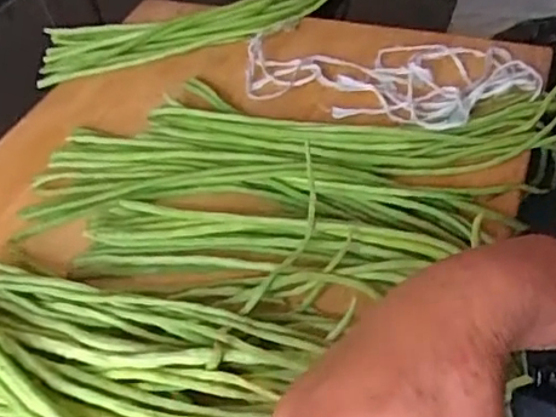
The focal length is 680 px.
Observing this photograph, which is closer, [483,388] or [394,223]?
[483,388]

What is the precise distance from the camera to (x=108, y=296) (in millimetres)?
507

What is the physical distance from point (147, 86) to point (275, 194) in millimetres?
226

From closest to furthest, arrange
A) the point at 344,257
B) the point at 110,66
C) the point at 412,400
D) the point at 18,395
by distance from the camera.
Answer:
the point at 412,400, the point at 18,395, the point at 344,257, the point at 110,66

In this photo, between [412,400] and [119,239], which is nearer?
[412,400]

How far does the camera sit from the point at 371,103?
2.157 ft

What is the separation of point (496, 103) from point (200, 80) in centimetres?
30.2

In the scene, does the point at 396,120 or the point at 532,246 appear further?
the point at 396,120

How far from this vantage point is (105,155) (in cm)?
65.0

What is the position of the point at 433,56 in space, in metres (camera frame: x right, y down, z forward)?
(0.160, -0.157, 0.684)

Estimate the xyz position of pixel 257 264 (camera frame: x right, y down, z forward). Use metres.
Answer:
(-0.015, 0.043, 0.533)

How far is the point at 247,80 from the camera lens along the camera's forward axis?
70.2 centimetres

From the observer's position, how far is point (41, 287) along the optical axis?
1.742ft

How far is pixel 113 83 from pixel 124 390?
38.8 centimetres

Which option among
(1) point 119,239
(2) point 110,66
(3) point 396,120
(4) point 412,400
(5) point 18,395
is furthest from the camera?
(2) point 110,66

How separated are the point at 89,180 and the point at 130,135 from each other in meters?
0.064

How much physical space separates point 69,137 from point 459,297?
498 mm

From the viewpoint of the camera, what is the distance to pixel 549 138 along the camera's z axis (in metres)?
0.583

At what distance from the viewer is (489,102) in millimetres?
619

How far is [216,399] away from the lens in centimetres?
44.9

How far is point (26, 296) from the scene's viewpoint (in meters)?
0.530

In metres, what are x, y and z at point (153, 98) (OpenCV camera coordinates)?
(-0.126, -0.112, 0.706)

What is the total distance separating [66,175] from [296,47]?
27.9 cm
